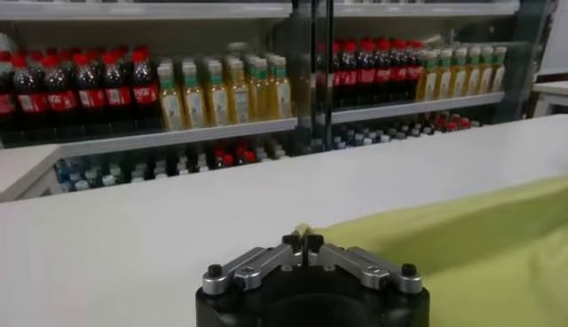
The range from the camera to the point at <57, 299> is 9.5 inches.
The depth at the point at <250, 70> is 37.9 inches.
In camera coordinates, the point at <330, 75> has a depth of 35.8 inches.
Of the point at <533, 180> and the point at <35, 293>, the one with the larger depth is the point at <533, 180>.
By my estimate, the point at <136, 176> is 38.2 inches from the camera.
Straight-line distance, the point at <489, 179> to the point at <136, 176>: 37.9 inches.
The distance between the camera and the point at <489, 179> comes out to 16.4 inches.
